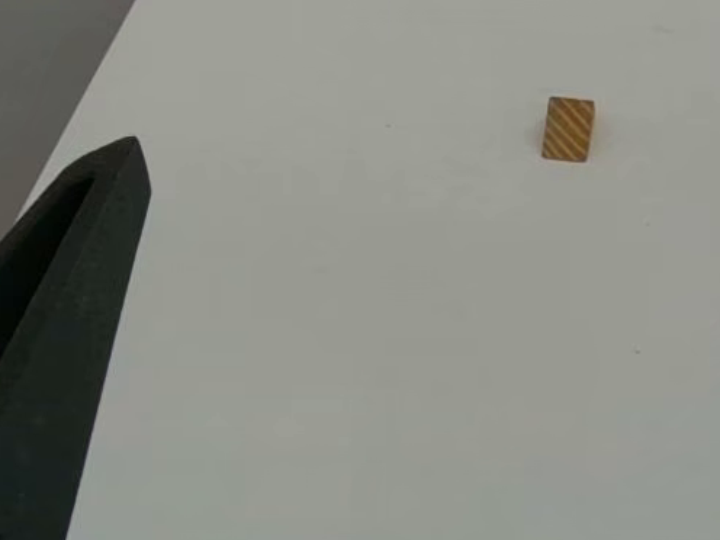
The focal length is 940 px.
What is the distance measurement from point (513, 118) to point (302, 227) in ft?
0.475

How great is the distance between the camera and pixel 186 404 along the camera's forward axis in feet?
1.356

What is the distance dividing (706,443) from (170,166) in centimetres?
32.0

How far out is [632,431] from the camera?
14.91 inches

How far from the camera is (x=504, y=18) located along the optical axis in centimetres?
61.7

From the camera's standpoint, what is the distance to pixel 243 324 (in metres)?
0.442

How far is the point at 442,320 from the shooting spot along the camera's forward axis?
433 mm

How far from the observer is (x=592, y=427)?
0.383m

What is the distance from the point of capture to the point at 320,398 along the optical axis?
1.336 ft

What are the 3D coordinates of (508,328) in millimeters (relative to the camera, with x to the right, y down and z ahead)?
(68, 26, 425)

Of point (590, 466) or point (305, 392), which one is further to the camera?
point (305, 392)

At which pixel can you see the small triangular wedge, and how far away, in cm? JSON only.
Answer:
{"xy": [569, 128], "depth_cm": 50.1}

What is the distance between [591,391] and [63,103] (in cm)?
64.7

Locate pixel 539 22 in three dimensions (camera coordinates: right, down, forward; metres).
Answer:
(0.121, -0.166, 0.611)

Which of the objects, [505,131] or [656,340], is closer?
[656,340]

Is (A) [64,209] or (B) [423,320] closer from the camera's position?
(A) [64,209]

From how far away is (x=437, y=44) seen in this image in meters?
0.603
